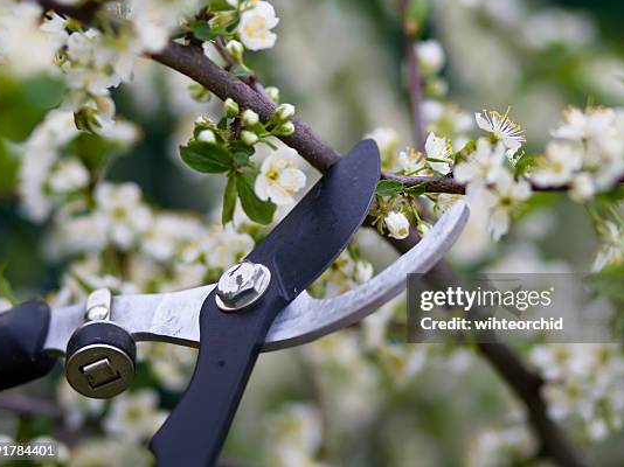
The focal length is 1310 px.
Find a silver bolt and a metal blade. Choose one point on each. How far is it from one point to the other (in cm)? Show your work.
Silver bolt: pixel (242, 285), depth ≈ 38.8 cm
Metal blade: pixel (290, 321), depth ≈ 38.5 cm
Difference across the image ≈ 1.8 cm
Depth difference = 38.8 - 38.5 = 0.3 cm
Straight-line distance = √(difference across the image² + depth difference²) = √(1.8² + 0.3²) = 1.8 cm
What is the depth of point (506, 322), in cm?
45.3
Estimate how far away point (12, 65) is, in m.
0.37
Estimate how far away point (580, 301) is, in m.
0.47
